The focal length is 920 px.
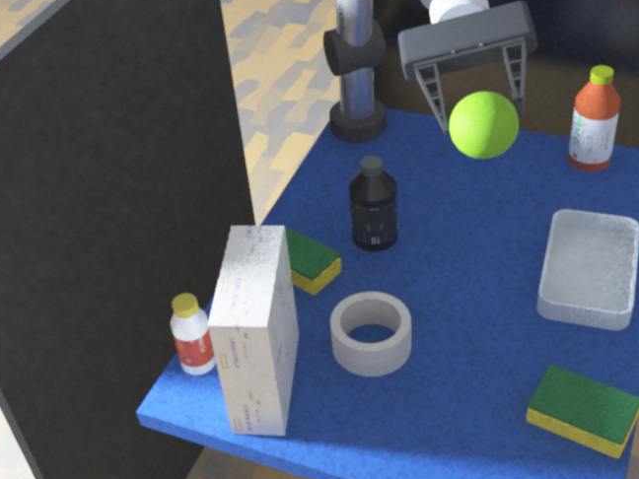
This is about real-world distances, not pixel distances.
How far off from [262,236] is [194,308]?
0.424 ft

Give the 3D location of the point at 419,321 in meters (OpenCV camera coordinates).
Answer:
(0.130, 0.107, 1.207)

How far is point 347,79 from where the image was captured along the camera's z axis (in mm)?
1446

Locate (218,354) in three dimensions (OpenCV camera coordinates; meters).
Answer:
(-0.110, 0.125, 0.996)

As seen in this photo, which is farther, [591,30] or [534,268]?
[591,30]

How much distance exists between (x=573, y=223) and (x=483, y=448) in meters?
0.404

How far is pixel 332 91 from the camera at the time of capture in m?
2.851

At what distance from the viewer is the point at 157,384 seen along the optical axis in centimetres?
115.8

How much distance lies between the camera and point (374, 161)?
4.089 feet

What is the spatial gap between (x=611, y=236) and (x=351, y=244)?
0.360 m

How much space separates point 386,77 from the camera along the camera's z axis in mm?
1686

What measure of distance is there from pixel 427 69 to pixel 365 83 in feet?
1.084

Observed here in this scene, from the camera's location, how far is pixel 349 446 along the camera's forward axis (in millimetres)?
1070

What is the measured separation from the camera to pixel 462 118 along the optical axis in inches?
40.08

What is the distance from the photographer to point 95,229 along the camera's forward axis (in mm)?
1352

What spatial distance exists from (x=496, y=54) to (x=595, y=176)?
0.364 metres

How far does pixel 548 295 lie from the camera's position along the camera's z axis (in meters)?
1.221

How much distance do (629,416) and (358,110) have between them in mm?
663

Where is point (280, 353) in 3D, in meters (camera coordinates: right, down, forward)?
(-0.044, 0.130, 1.049)
